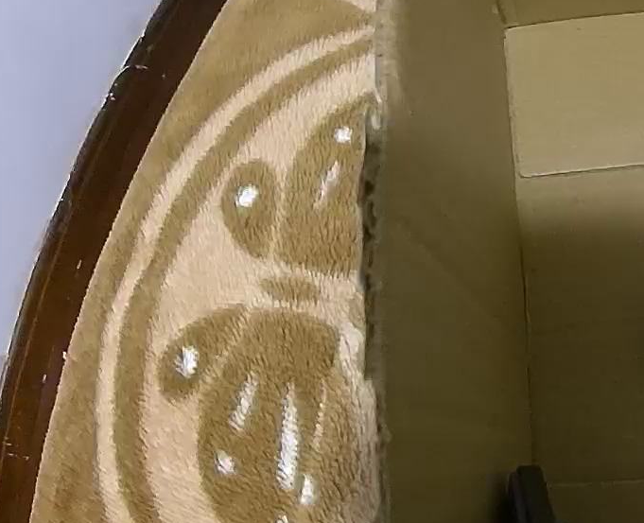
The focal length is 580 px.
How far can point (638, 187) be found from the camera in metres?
0.162

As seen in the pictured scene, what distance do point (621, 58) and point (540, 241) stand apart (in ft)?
0.253

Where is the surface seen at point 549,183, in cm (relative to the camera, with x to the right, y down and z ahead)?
(7.3, -2.6, 17.8)

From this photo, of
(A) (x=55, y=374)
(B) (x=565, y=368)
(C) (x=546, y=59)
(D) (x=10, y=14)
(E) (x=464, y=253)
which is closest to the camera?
(E) (x=464, y=253)

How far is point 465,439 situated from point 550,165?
0.114 meters

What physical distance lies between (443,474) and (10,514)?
3.599ft

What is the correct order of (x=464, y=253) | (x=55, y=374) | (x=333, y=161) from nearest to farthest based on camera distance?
(x=464, y=253)
(x=333, y=161)
(x=55, y=374)

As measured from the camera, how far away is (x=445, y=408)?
0.091 meters

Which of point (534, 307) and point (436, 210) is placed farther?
point (534, 307)

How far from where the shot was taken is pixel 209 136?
29.2 centimetres

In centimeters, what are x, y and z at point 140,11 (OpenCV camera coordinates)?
(-37.9, -49.0, 104.1)

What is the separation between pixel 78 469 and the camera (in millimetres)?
263

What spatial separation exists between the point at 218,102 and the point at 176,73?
90.3 cm

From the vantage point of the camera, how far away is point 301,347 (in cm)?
21.6

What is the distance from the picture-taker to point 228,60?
1.024ft

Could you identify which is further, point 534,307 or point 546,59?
point 546,59

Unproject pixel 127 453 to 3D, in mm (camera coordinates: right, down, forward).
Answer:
(-93, 83, 248)

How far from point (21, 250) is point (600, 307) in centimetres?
100.3

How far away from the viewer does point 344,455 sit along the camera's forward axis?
7.51 inches

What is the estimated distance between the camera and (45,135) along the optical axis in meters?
0.942

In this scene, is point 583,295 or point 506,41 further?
point 506,41

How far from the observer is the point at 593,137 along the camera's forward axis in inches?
6.89

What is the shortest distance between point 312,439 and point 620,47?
18.0 cm
